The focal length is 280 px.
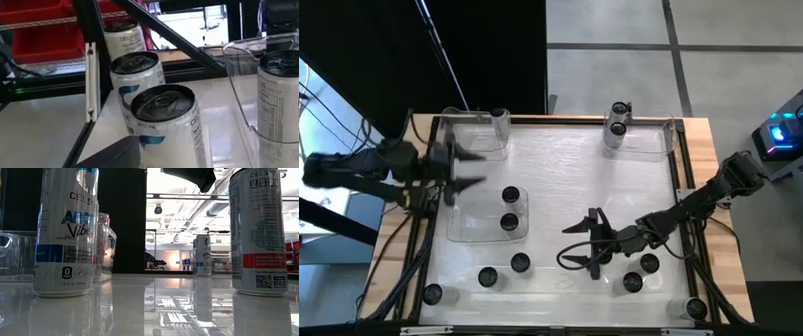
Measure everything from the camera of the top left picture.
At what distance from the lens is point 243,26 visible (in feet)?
3.62

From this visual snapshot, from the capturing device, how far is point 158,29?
54.7cm

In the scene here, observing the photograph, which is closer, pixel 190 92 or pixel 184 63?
pixel 190 92

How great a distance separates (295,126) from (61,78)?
548 mm

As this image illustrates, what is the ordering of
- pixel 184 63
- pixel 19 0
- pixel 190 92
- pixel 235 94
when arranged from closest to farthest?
pixel 190 92
pixel 235 94
pixel 184 63
pixel 19 0

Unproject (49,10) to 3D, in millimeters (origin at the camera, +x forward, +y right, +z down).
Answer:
(2481, -785, -591)

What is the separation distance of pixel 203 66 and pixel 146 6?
0.63 metres

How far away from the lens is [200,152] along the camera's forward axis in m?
0.24

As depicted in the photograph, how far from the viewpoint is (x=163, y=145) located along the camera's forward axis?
0.742ft

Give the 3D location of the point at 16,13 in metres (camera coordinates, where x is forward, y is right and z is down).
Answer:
(2.554, -1.055, -0.569)

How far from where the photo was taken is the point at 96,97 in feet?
1.80

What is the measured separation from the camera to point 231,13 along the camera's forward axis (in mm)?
1158

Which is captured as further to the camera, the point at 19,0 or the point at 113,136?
the point at 19,0

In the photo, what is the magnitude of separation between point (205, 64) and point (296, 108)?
0.34 metres

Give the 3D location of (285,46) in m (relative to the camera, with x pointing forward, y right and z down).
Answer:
(0.508, 0.258, -0.072)

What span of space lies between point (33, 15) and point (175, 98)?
2.56 metres

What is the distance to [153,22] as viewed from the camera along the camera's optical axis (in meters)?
0.54

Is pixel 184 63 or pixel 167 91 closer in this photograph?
pixel 167 91

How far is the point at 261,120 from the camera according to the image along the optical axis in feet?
0.88

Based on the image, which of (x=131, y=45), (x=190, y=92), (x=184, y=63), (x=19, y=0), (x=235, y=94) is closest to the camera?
(x=190, y=92)

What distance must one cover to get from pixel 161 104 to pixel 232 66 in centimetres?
36.8

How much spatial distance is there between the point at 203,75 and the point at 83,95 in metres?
0.26

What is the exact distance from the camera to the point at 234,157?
14.76 inches
